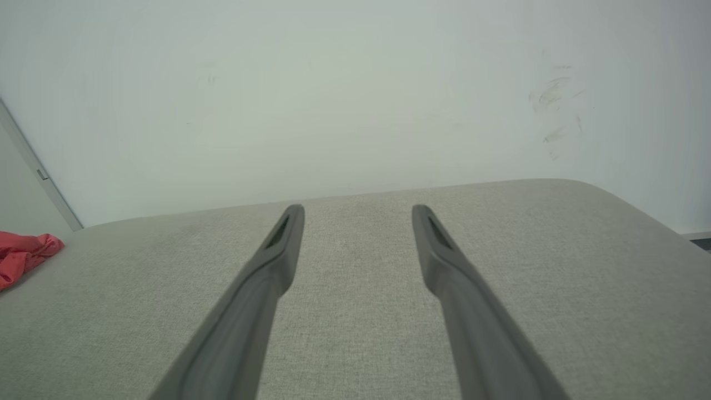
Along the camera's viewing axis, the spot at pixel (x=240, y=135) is 67.3 centimetres out.
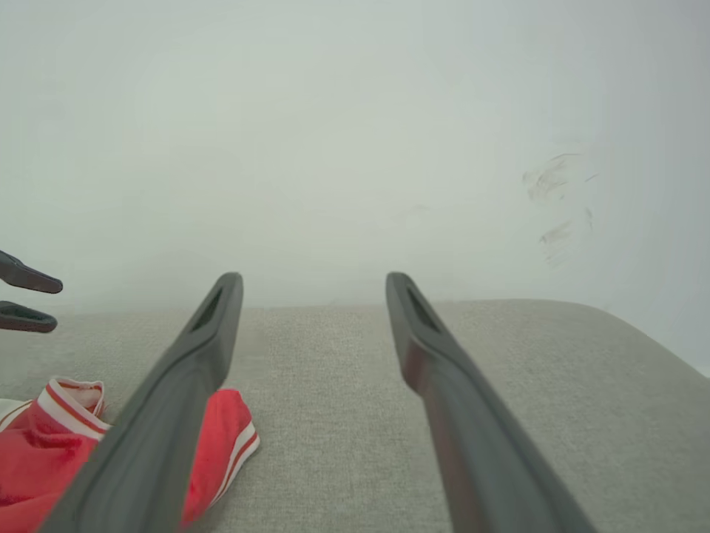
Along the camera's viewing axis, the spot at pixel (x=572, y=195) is 59.3 centimetres out.
